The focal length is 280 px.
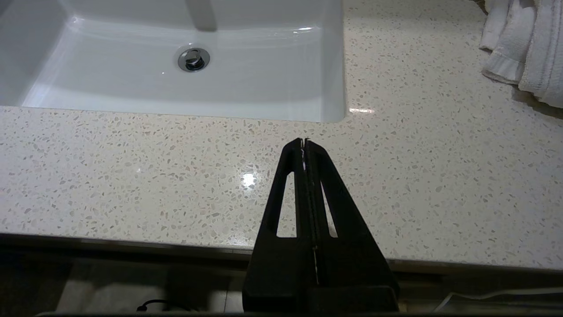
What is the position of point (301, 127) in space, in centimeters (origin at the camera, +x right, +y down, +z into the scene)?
(1.4, -2.5, 21.7)

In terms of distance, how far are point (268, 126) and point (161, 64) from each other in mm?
330

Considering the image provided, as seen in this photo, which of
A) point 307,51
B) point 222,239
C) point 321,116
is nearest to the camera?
point 222,239

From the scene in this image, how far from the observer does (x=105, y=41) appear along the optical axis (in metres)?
0.474

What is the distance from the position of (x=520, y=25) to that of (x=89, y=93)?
1.728ft

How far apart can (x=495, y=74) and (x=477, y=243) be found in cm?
15.5

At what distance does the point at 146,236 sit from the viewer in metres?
0.167

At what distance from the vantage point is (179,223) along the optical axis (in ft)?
0.558

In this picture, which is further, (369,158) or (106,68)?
(106,68)

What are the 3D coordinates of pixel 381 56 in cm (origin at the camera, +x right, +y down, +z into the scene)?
(8.9, -9.4, 25.6)

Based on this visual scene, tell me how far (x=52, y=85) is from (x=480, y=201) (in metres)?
0.558

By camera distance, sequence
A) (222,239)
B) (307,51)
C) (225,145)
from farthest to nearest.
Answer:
(307,51) > (225,145) > (222,239)

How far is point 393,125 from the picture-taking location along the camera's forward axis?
0.705ft

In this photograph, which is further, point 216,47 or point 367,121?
point 216,47

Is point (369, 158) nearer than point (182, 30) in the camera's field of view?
Yes

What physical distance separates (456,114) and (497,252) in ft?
0.346

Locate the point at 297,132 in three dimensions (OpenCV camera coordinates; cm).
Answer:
(1.1, -2.1, 21.3)

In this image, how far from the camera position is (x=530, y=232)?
16.9 centimetres

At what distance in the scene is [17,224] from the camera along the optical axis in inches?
6.80

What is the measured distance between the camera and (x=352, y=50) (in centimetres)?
25.9

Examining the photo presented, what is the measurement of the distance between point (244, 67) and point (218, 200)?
1.030 feet

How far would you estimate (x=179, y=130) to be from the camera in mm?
213

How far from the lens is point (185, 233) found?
169 mm
